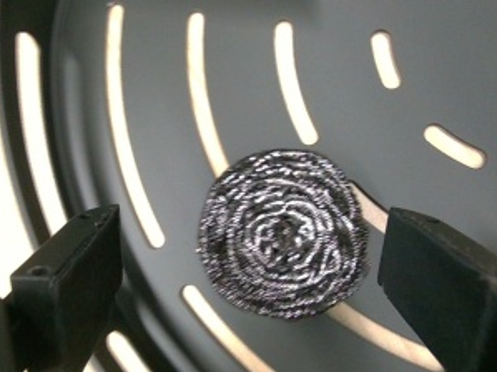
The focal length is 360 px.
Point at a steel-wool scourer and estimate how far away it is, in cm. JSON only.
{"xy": [285, 231], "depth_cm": 11.7}
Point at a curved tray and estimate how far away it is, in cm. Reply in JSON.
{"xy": [487, 75], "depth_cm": 14.5}
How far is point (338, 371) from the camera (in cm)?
14.8
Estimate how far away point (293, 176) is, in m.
0.119
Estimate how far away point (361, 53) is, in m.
0.154
